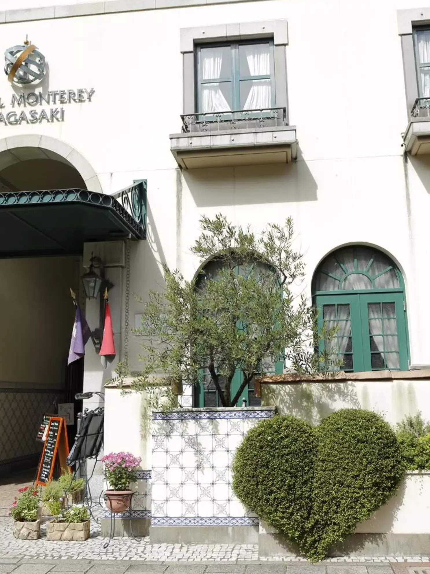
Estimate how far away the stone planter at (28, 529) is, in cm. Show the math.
Opposite edges: (13, 529), (40, 529)
True span ≈ 35.4 cm
Apparent span = 40 - 13 = 27 px
Focal length ≈ 580 px
Distance = focal length × true span / apparent span = 580 × 35.4 / 27 = 760.4 cm
